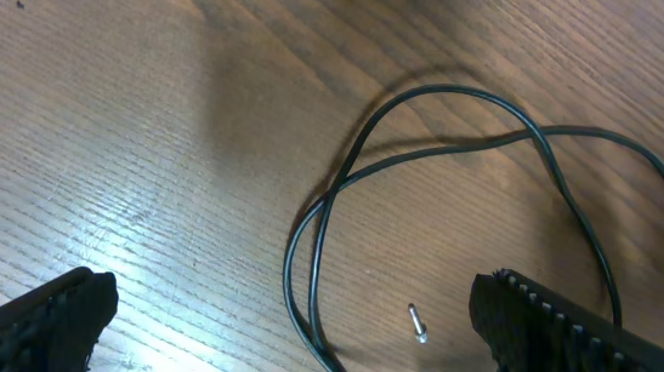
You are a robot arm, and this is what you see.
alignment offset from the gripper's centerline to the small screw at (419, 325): Right by 7.7 cm, down by 12.7 cm.
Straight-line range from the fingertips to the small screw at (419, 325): 17.8 cm.
